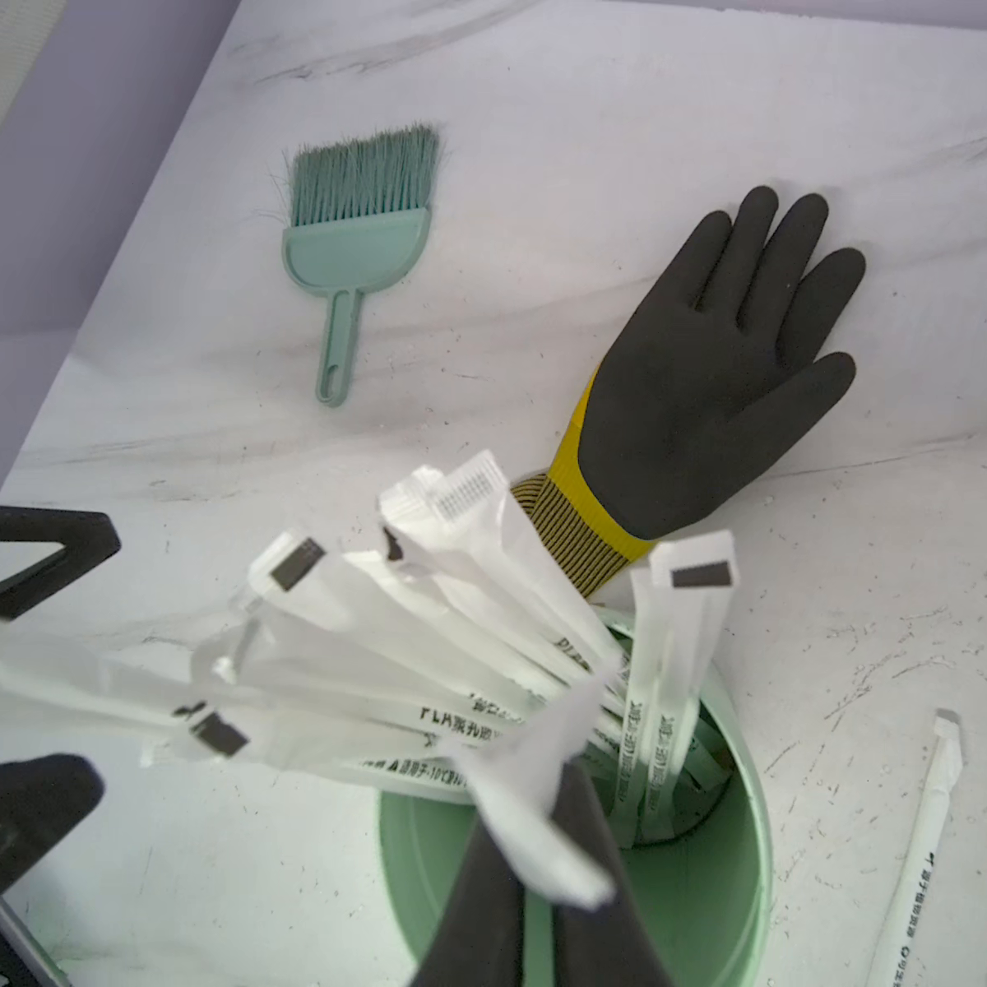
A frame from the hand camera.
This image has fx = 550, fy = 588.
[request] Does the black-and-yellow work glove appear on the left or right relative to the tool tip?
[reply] Right
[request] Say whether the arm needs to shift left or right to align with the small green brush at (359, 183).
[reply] Left
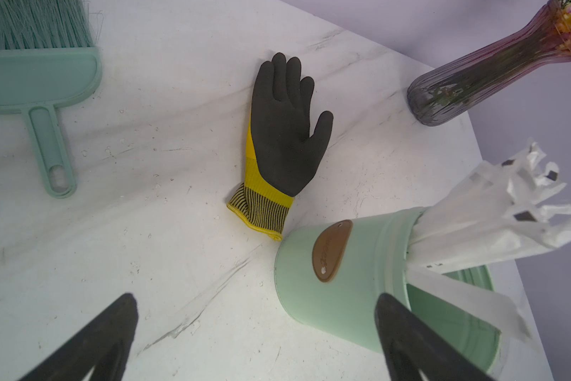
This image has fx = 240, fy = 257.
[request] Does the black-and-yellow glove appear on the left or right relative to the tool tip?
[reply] Right
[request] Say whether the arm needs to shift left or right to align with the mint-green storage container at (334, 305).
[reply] Right
